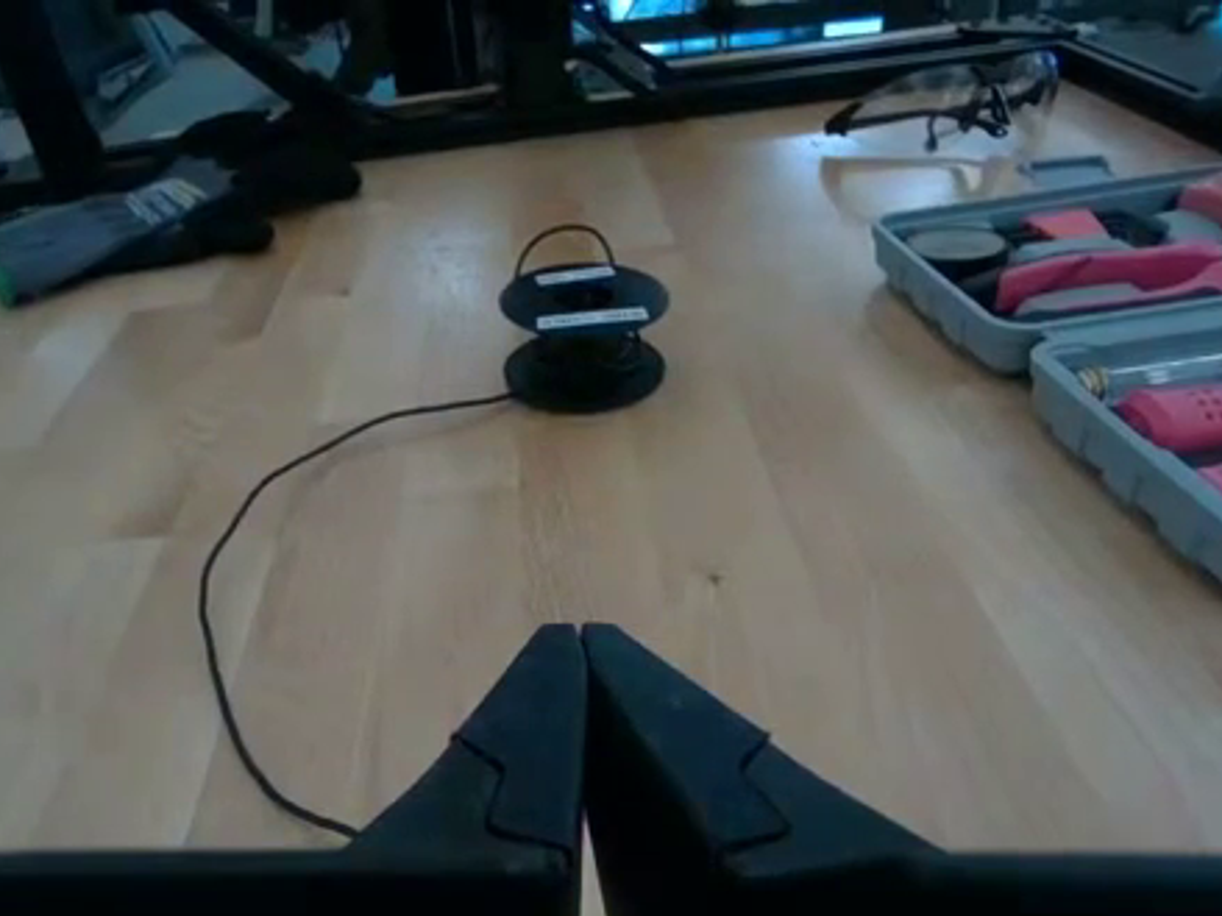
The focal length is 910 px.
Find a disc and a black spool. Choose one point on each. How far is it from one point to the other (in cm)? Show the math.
Disc: pixel (569, 302), depth ≈ 36.6 cm
Black spool: pixel (585, 371), depth ≈ 35.8 cm
Gap across the image ≈ 3.0 cm
Depth gap = 36.6 - 35.8 = 0.8 cm
Straight-line distance = √(gap across the image² + depth gap²) = √(3.0² + 0.8²) = 3.1 cm
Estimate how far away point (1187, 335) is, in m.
0.31
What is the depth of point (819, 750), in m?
0.23
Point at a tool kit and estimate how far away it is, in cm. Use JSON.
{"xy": [1167, 290], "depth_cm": 33.8}
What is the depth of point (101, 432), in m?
0.39
